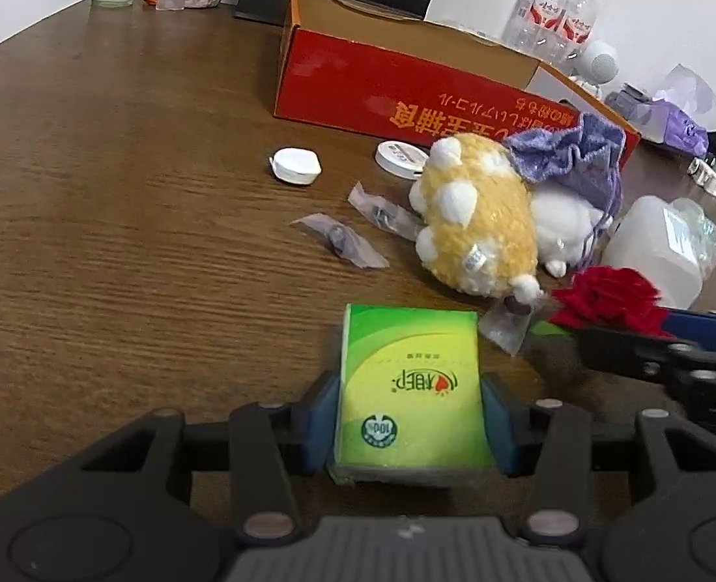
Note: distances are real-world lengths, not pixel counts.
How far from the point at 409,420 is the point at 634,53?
94.0 cm

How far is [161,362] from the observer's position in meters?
0.168

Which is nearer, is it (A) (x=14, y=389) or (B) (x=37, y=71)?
(A) (x=14, y=389)

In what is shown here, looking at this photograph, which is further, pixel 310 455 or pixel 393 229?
pixel 393 229

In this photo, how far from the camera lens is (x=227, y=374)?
0.172m

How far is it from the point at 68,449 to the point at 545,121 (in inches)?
15.56

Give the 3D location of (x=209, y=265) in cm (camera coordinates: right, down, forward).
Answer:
(-6.7, -1.1, 21.2)

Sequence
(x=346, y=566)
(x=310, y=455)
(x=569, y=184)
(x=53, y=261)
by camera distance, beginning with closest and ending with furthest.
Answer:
(x=346, y=566) < (x=310, y=455) < (x=53, y=261) < (x=569, y=184)

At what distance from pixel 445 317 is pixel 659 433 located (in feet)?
0.296

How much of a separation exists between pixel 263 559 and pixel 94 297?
6.24 inches

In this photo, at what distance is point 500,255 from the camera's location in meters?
0.212

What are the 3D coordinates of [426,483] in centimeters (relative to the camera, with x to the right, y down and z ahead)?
(1.9, 5.8, 13.6)

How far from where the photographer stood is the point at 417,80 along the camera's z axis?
33.4 centimetres

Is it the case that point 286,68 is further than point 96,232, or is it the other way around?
point 286,68

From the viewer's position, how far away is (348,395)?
0.480 ft

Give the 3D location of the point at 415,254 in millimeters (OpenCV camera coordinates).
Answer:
(31, -20, 260)

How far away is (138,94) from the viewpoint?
1.052ft

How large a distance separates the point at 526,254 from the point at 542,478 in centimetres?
16.0

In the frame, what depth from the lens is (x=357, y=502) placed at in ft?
0.480

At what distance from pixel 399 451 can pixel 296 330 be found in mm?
80

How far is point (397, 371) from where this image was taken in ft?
0.494

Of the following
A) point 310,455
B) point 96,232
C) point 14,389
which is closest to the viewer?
point 310,455

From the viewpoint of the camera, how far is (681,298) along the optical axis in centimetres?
21.8
